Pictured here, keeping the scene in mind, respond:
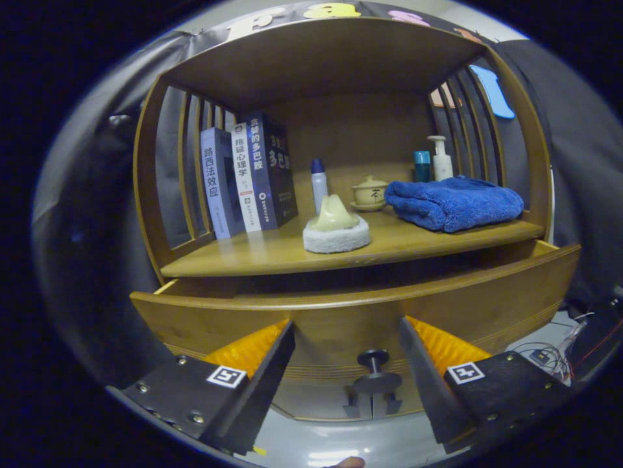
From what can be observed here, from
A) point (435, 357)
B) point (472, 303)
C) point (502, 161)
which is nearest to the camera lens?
point (435, 357)

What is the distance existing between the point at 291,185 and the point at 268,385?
0.515m

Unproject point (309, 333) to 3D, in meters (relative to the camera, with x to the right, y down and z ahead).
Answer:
(-0.004, 0.083, 0.141)

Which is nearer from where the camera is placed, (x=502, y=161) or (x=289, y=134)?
(x=502, y=161)

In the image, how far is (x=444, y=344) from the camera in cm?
8.7

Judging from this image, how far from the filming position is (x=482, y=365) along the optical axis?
1.97 inches

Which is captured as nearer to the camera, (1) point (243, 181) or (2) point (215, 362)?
(2) point (215, 362)

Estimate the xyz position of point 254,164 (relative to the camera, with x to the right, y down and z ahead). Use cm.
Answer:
(-11.1, -14.9, 37.3)

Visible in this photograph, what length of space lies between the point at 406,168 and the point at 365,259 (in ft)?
1.660

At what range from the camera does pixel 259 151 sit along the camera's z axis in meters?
0.366

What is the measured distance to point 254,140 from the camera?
0.361m

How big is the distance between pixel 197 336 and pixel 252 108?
611 millimetres

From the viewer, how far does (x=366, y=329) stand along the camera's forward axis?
134mm

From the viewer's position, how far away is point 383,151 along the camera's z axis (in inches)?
21.16

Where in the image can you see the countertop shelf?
(278, 257)

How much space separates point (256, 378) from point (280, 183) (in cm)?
42.9

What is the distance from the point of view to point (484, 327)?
0.122 m

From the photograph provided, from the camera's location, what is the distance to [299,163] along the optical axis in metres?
0.571
